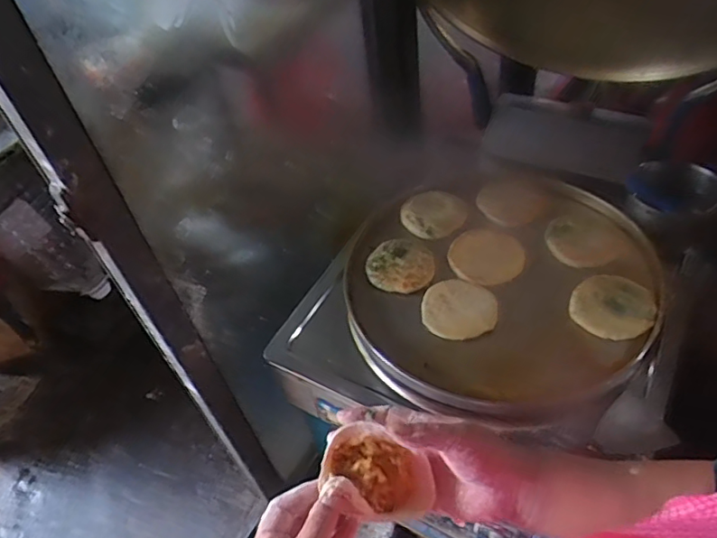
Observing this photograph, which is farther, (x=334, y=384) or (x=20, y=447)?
(x=20, y=447)

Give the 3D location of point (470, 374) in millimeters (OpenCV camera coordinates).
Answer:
(172, 161, 851)

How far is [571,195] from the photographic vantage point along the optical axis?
107.0 cm

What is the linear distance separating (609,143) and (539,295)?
1.533ft

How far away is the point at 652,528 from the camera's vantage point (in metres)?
0.346

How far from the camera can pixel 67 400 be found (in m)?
1.786

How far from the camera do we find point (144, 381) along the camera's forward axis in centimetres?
187.4

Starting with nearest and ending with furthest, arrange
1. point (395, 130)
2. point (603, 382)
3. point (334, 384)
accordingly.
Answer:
point (603, 382) < point (334, 384) < point (395, 130)

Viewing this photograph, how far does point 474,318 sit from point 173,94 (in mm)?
569

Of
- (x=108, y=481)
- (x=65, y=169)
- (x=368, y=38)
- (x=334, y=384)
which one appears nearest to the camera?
(x=65, y=169)

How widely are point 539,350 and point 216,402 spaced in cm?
55.1

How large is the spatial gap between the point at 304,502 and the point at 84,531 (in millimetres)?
1353

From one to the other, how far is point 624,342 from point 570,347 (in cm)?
8.2

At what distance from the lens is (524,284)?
3.200 ft

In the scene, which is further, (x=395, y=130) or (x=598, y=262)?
(x=395, y=130)

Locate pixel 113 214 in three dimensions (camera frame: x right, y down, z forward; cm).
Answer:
(-29.8, -6.6, 67.8)

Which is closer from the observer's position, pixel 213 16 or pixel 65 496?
pixel 213 16

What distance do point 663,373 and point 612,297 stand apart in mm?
136

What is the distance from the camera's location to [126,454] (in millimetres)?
1622

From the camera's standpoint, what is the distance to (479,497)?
1.458ft

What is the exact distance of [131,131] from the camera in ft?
2.174

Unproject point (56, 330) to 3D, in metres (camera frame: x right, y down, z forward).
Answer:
(-0.949, 0.194, 1.749)

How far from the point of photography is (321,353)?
972 millimetres
